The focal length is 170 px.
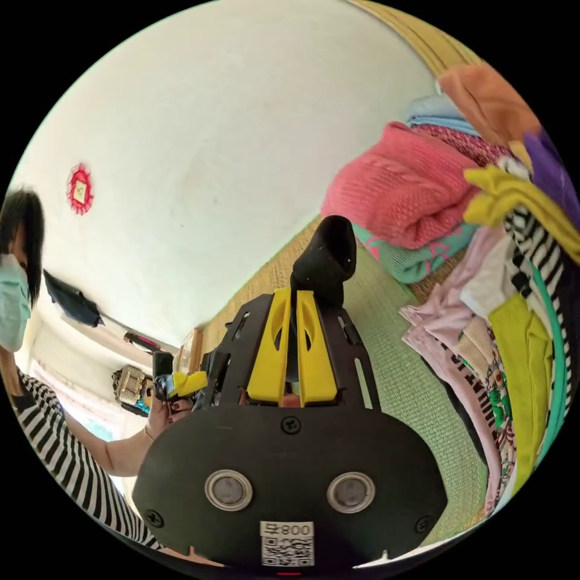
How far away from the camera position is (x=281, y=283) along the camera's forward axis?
88.5 centimetres
